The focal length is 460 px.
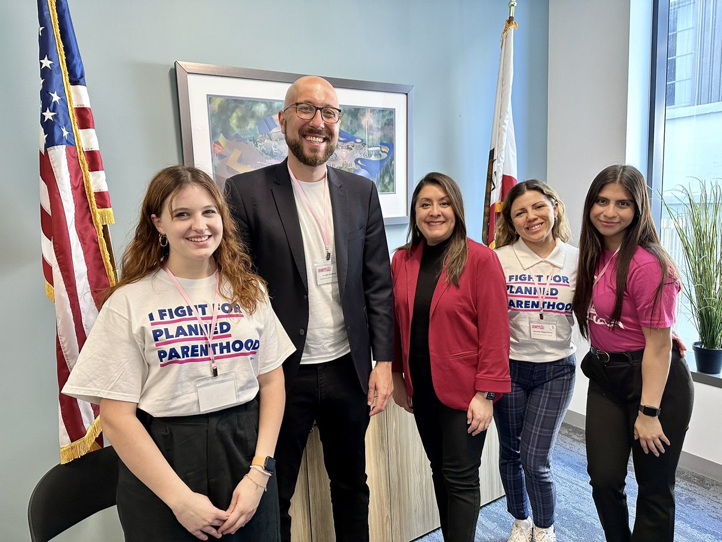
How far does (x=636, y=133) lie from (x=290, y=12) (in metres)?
2.33

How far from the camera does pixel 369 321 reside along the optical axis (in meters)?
1.65

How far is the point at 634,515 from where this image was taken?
2.32 meters

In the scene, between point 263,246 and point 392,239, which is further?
point 392,239

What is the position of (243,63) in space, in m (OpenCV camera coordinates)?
(-0.57, -1.01, 2.26)

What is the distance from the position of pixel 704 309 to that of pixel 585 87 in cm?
165

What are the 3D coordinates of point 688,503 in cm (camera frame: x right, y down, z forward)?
(172, 122, 244)

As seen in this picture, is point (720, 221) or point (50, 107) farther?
point (720, 221)

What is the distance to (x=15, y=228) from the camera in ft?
5.97

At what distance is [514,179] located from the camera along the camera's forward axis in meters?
2.97

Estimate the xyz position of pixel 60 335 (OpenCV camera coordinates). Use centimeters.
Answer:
(-108, 23, 167)

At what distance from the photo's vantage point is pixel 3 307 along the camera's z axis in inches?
72.2

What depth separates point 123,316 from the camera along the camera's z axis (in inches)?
43.9

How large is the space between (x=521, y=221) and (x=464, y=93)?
1.53 metres

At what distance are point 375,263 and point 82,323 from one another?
1.10m

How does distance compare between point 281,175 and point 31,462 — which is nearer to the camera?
point 281,175

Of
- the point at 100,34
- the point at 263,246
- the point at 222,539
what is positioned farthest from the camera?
the point at 100,34

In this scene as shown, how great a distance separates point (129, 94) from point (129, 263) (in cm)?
116

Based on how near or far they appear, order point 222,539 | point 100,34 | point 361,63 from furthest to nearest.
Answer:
point 361,63 > point 100,34 > point 222,539

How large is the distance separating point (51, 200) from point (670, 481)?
92.1 inches

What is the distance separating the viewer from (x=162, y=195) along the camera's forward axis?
119 cm

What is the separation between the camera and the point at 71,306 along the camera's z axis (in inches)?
66.6

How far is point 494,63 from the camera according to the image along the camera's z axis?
3117 millimetres
